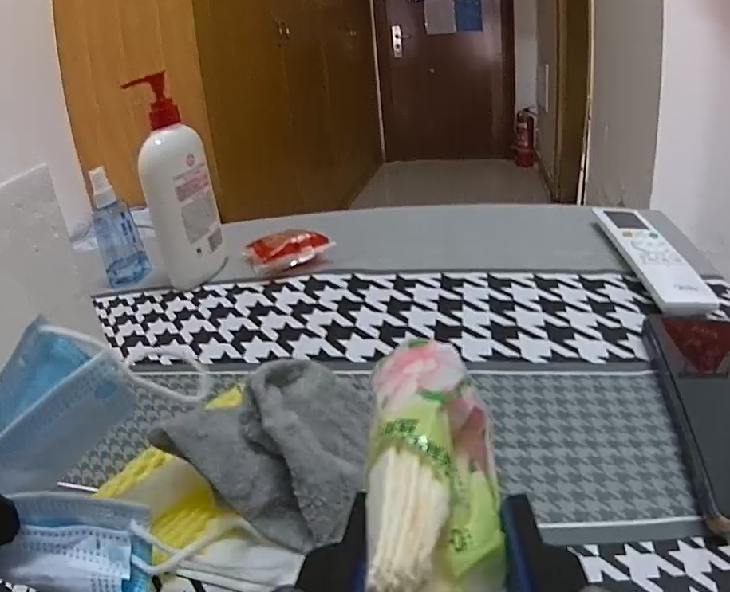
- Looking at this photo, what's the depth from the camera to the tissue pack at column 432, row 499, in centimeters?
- Maybe 8.6 cm.
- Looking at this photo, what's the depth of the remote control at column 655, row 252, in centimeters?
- Maybe 33.7 cm.
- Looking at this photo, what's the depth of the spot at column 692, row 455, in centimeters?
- Maybe 17.5 cm.
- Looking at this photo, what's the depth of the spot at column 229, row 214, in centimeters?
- Maybe 157.3 cm.
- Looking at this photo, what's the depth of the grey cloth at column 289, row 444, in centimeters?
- Maybe 17.1 cm.
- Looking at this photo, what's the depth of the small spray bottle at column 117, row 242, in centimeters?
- Maybe 46.2 cm.
